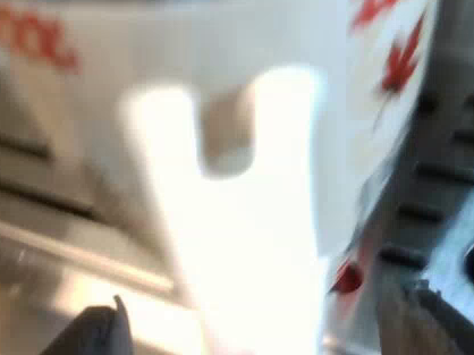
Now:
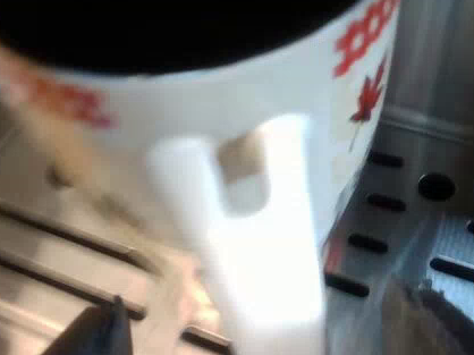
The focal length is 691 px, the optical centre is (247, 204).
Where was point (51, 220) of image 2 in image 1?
[43, 145]
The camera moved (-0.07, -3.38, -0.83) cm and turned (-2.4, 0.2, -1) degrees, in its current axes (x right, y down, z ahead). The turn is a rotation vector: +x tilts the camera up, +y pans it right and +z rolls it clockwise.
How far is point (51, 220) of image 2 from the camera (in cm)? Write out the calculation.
In image 1: (43, 145)
Lens distortion: small
Corrected for the turn = (43, 145) rotated by (2.4, -0.2, 1) degrees = (41, 112)
Parallax in y = 112 - 220 = -108 px
Pixels from centre = 112 - 204 = -92 px
Depth = (focal length * move down - pixels from centre * move ahead) / parallax = (691 * (-3.38) - (-92) * (-0.83)) / (-108) = (-2335.58 - 76.36) / (-108) = -2411.94 / (-108) = 22.3 cm
